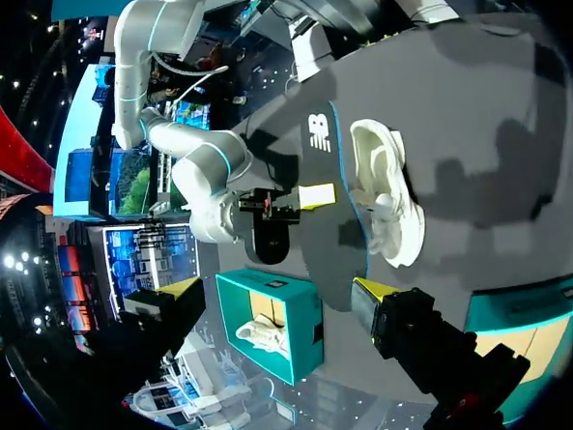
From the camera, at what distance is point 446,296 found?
0.300 metres

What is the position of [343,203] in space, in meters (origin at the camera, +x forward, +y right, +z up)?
(0.214, 0.061, 0.012)

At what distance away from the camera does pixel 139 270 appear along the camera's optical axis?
411.7cm

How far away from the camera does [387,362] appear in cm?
38.0

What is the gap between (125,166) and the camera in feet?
5.699

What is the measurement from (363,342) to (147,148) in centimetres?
258.8

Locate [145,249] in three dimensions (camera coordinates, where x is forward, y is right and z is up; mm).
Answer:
(4255, -3576, -914)

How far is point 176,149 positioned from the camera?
0.418 metres

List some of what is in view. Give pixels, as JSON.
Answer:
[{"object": "shoe", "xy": [386, 185]}]

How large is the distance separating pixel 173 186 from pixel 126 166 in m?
0.659

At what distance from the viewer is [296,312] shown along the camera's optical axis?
0.465 m

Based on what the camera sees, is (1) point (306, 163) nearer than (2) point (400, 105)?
Yes

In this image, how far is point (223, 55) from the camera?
2.609 metres

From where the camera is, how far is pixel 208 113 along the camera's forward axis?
2.396m

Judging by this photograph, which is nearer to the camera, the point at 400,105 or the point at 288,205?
the point at 288,205

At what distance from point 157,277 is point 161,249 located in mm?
756

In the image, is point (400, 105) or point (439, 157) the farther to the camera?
point (400, 105)

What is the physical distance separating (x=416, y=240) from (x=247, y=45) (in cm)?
301.9
